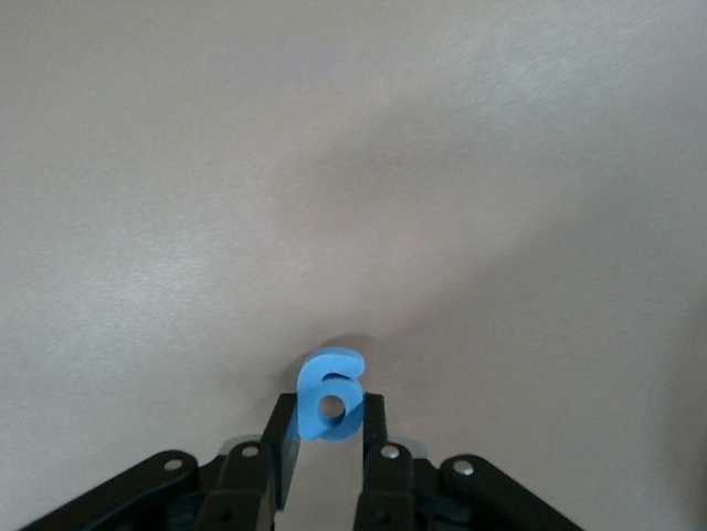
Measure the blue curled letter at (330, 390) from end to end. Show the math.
Actual size ≈ 3.3 cm
Edges: (330, 347), (330, 439)
Apparent size = 439 - 347 = 92 px
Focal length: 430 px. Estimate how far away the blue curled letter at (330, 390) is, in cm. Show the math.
Distance = focal length * actual size / apparent size = 430 * 3.3 / 92 = 15.4 cm
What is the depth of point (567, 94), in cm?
15.7
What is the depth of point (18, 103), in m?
0.154
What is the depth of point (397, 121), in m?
0.157
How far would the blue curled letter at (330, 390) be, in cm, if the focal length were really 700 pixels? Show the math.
Distance = focal length * actual size / apparent size = 700 * 3.3 / 92 = 25.1 cm
